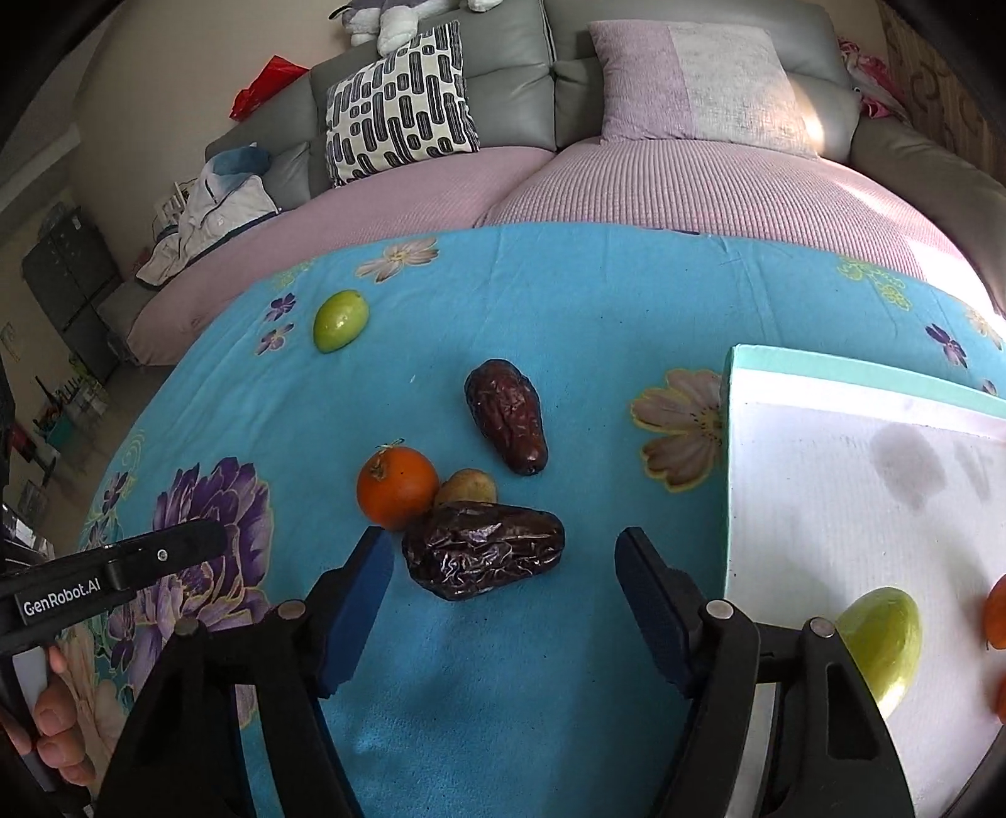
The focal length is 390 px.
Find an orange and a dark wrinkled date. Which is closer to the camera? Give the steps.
Orange: at (396, 484), depth ≈ 14.6 cm
Dark wrinkled date: at (466, 549), depth ≈ 11.8 cm
Comparison: 11.8 < 14.6
Closer: dark wrinkled date
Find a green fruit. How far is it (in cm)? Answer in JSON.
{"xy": [340, 319], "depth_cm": 25.5}
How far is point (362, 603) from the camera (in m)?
0.085
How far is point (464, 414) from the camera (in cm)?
19.5
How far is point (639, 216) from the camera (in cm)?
31.3
